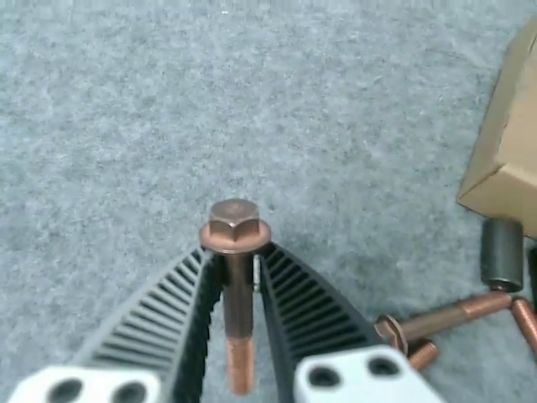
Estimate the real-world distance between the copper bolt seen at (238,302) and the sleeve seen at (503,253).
Around 13.7 centimetres, point to point.
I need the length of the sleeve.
It comes to about 3.7 centimetres.
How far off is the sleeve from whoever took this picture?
About 18.4 centimetres.
